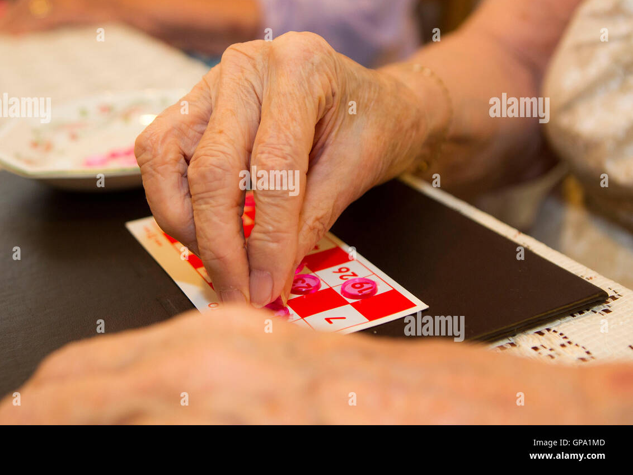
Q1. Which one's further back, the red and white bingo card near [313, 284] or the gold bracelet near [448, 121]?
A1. It would be the gold bracelet.

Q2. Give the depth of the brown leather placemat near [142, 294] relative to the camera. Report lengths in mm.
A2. 375 millimeters or so.

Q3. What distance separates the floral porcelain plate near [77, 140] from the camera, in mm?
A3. Around 508 millimeters.

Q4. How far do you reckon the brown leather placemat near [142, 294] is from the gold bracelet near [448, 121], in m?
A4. My estimate is 0.20 meters.

